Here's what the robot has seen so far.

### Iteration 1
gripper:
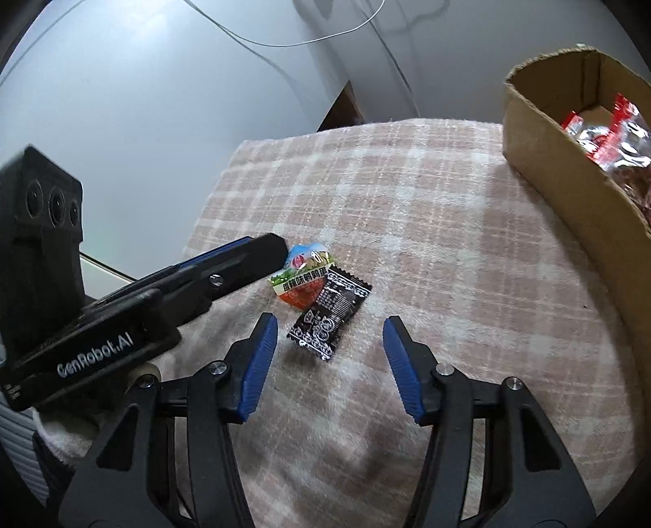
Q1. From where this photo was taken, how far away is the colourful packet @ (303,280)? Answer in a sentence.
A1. Measured from the camera, the colourful packet @ (303,280) is 5.9 in away.


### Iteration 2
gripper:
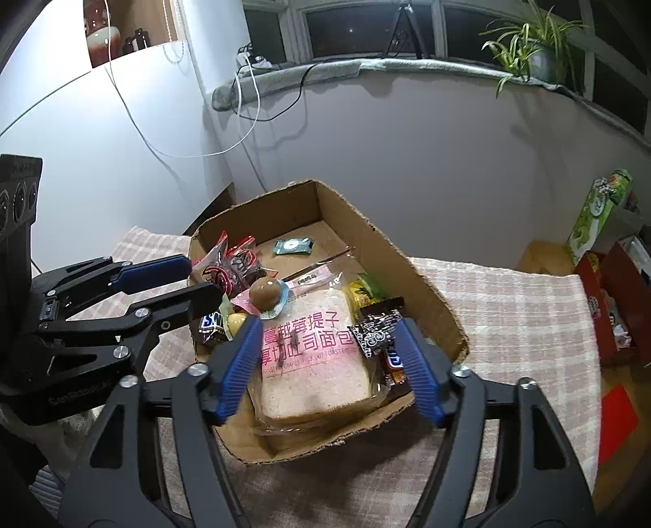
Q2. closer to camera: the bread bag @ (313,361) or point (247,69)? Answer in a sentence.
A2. Checking the bread bag @ (313,361) against point (247,69), the one with less depth is the bread bag @ (313,361).

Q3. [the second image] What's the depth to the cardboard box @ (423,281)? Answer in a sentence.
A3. The cardboard box @ (423,281) lies at roughly 6.8 in from the camera.

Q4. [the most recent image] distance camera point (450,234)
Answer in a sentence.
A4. Seen from the camera, point (450,234) lies at a depth of 25.9 in.

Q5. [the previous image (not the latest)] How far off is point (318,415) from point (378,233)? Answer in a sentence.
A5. distance from point (378,233) to point (318,415) is roughly 4.6 in

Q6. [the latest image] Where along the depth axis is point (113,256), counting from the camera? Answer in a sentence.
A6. Judging by eye, point (113,256) is 14.7 in from the camera.

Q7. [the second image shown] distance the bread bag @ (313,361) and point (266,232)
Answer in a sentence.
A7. From the bread bag @ (313,361) to point (266,232) it is 7.8 in.

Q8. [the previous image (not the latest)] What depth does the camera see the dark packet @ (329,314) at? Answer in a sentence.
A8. The depth at the dark packet @ (329,314) is 5.4 in.

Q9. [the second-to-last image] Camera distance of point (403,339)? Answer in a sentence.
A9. Point (403,339) appears at a camera distance of 3.5 in.

